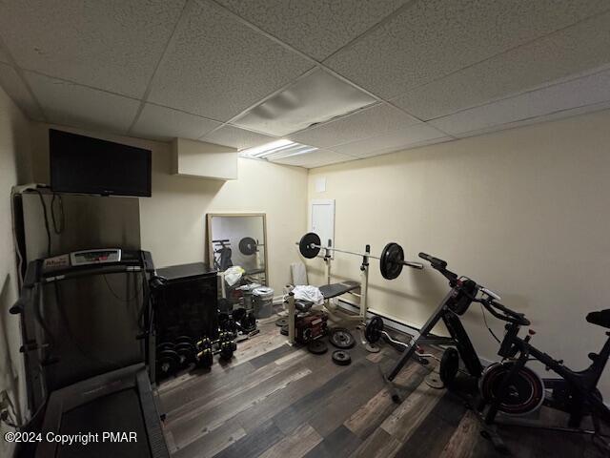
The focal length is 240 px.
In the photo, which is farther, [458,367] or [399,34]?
[458,367]

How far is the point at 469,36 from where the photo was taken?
1021mm

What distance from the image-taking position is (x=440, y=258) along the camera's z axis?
8.80ft

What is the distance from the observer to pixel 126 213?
7.24 feet

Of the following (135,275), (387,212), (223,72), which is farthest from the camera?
(387,212)

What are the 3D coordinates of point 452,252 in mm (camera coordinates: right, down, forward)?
(1625, 258, 2602)

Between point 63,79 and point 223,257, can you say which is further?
point 223,257

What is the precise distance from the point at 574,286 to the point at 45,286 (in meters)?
4.19

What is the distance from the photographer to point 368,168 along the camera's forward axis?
3.33 m

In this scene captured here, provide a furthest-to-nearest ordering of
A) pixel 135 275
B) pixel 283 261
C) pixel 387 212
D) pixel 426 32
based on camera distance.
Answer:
pixel 283 261 > pixel 387 212 > pixel 135 275 > pixel 426 32

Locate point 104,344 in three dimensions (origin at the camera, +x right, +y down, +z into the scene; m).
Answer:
(-1.74, 1.00, 2.04)

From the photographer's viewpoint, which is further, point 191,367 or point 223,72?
point 191,367

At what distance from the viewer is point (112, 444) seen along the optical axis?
1425 millimetres

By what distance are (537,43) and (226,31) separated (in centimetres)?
138

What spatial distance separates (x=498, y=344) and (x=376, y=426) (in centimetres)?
156

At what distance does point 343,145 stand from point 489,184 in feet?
5.03

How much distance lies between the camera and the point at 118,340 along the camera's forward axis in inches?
83.1

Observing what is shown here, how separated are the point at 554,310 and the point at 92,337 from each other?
395 centimetres

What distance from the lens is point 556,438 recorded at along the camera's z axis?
1.69 meters

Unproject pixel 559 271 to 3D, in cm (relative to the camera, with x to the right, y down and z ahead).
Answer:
(214, 36, 198)

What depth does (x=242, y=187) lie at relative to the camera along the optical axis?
3408mm

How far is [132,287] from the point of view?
215 cm

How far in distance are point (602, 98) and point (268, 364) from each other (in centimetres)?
337
